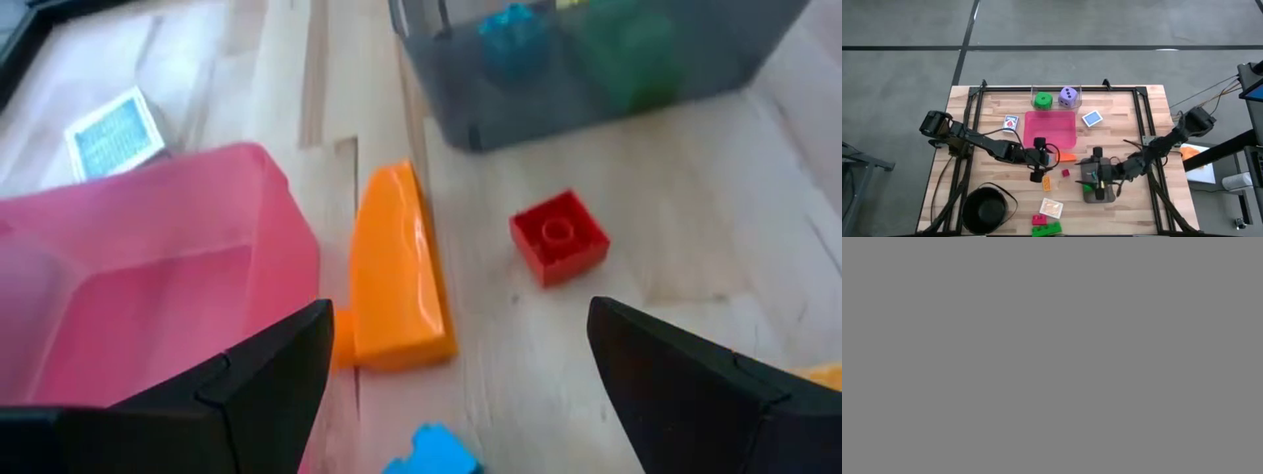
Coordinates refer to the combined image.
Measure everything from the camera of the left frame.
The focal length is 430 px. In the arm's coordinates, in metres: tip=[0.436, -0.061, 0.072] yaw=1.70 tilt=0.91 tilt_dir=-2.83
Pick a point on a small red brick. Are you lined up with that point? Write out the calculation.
Small red brick: at (560, 237)
Spot straight below the gripper: (493, 386)
Offset right in the picture ≈ 0.036 m
Offset up in the picture ≈ 0.058 m
Picture right, in the arm's axes = (cos(yaw), sin(yaw)) = (cos(1.70), sin(1.70)) = (-0.129, 0.992)
Picture up, in the arm's axes = (-sin(yaw), cos(yaw)) = (-0.992, -0.129)
Move = offset right × picture right + offset up × picture up = 0.036 × (-0.129, 0.992) + 0.058 × (-0.992, -0.129) = (-0.062, 0.028) m
Goal = tip + move = (0.436, -0.061) + (-0.062, 0.028) = (0.374, -0.033) m
Distance to move = √((-0.062)² + 0.028²) = 0.068 m
Lined up (within 0.02 m)? 0.068 ≥ 0.02, so no
